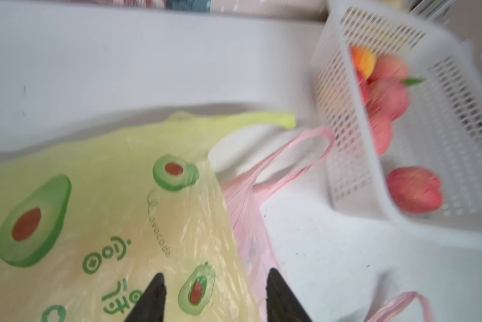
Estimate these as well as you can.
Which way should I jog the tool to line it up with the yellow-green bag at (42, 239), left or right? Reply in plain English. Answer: Hmm, left.
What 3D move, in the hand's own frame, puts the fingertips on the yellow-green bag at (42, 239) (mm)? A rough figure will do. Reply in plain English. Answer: You'd move 130 millimetres left, 38 millimetres down and 59 millimetres forward.
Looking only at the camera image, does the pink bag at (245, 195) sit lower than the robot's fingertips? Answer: No.
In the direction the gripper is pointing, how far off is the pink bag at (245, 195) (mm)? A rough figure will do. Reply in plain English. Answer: Close to 172 millimetres.
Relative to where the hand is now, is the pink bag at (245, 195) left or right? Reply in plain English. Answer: Hmm, right.
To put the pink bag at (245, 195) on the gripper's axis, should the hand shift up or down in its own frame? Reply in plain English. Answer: For pointing at the pink bag at (245, 195), the required vertical shift in the gripper frame is down.
